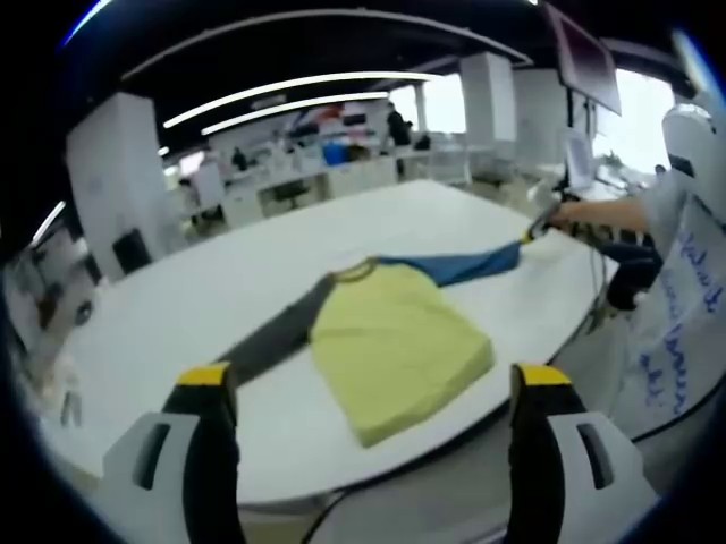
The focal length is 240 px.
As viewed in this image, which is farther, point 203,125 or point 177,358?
point 203,125

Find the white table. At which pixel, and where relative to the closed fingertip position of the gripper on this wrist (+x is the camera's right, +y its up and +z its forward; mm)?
(170,329), offset (-567, -130, 367)

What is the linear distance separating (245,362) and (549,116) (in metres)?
5.401

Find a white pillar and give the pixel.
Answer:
(108,181)

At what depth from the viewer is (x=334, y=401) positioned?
0.330 meters

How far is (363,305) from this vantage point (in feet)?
1.692

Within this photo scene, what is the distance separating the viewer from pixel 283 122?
5201mm

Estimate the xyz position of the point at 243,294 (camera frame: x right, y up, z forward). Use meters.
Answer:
(-0.358, -0.080, 0.607)

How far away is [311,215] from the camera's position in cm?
107.8

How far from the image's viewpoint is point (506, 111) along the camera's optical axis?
3.261 m

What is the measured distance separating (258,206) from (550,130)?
16.710 ft

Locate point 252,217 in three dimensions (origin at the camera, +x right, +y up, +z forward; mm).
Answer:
(-1237, 506, 2266)

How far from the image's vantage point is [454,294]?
0.513 meters

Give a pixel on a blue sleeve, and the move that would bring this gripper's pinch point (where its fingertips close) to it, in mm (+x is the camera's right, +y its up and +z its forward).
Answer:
(461, 266), offset (233, 47, 465)

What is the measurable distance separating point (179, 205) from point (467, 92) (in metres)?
4.972

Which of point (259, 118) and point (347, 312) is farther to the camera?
point (259, 118)

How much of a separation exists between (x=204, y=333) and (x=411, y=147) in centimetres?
341.0

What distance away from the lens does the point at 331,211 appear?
1091mm

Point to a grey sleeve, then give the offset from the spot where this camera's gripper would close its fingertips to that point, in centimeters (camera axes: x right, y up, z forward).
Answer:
[272, 337], offset (-20.2, -9.8, 33.3)

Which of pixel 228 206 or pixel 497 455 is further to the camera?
pixel 228 206

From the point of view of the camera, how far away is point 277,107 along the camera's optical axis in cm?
489.5
